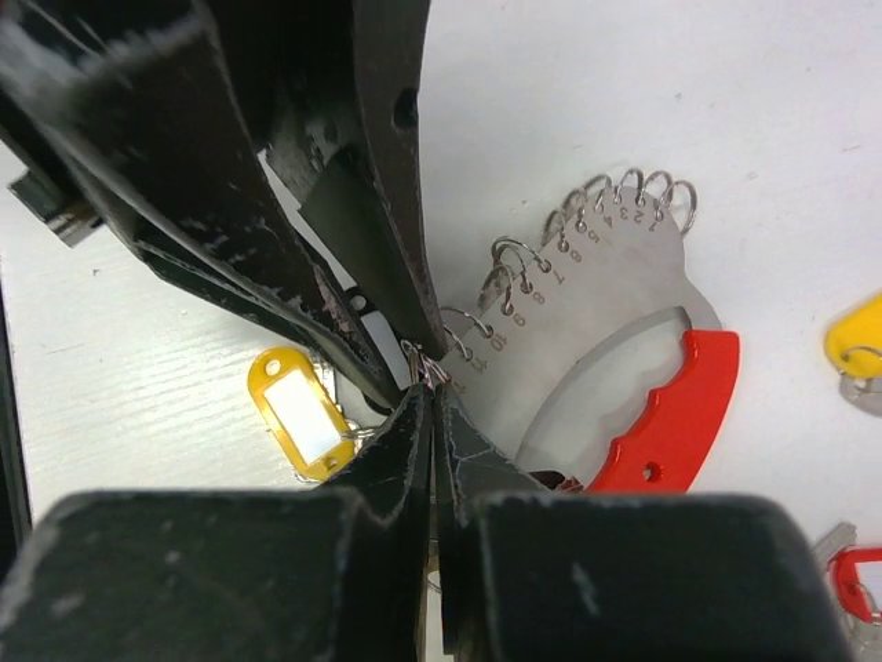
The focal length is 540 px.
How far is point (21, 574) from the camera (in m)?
0.03
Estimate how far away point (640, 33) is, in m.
0.22
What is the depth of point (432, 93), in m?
0.21
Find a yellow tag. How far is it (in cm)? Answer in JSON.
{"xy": [308, 424], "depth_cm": 18.2}
